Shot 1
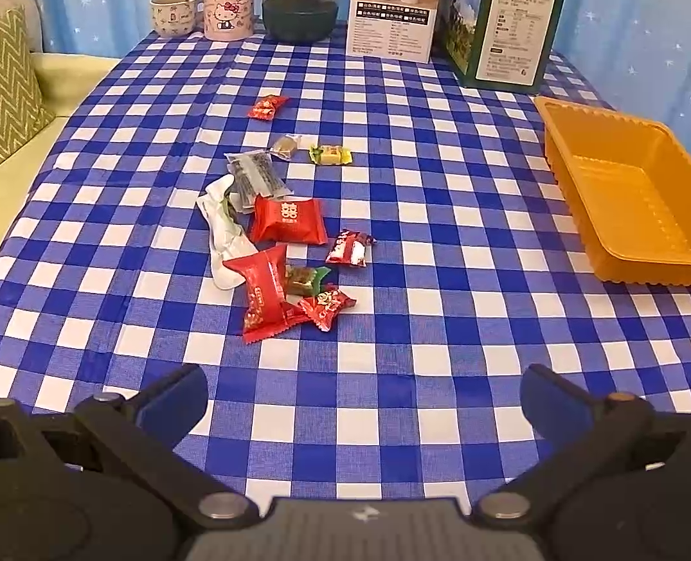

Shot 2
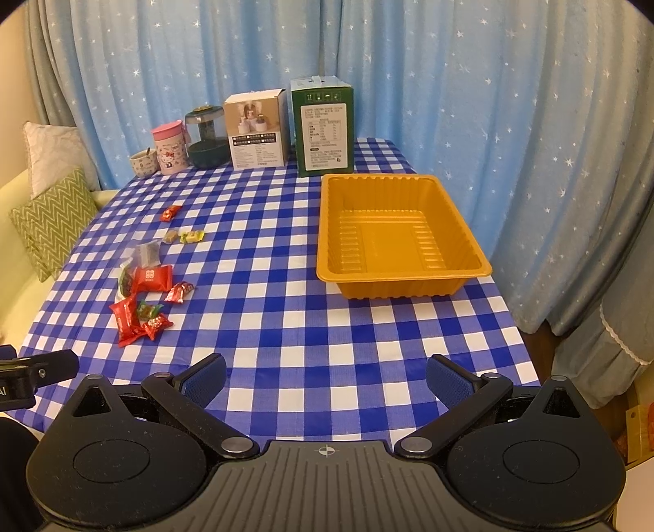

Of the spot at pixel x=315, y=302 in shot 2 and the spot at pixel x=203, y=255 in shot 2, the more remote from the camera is the spot at pixel x=203, y=255 in shot 2.
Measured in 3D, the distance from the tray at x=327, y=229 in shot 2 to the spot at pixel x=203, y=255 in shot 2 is 21.8 centimetres.
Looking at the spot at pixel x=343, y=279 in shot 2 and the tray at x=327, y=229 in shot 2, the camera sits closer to the spot at pixel x=343, y=279 in shot 2.
